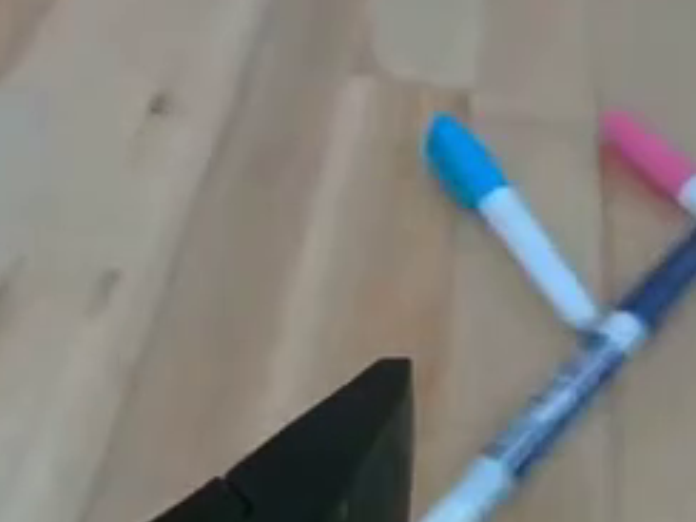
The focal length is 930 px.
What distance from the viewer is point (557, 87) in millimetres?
324

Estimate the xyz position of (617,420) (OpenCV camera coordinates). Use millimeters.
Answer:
(70, 42, 233)

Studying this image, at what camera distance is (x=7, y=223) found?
28.0 centimetres

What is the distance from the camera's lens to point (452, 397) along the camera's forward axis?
9.41 inches

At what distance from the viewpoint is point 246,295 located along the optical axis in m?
0.262

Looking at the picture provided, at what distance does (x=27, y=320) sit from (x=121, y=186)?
0.053 m

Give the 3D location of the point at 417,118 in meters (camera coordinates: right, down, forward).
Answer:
(0.024, -0.048, 0.312)

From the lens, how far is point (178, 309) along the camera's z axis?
259mm

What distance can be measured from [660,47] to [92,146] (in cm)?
20.7

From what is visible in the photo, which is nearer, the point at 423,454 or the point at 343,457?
the point at 343,457

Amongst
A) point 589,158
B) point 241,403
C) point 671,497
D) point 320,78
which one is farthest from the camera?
point 320,78

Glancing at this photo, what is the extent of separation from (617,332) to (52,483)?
0.143 m

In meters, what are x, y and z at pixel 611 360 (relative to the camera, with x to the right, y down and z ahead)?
(0.069, 0.026, 0.236)

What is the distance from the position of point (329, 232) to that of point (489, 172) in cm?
5.1

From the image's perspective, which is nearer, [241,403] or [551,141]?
[241,403]

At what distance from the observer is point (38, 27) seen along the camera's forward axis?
343 mm

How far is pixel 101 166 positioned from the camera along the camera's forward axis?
0.295 m

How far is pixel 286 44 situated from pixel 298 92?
0.090ft

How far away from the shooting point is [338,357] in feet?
0.813

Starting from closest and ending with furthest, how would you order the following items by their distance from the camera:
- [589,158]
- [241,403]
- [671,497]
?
[671,497]
[241,403]
[589,158]

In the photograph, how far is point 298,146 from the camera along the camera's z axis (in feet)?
0.990

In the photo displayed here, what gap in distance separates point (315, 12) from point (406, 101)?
6.1 centimetres

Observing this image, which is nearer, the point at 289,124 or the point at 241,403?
the point at 241,403
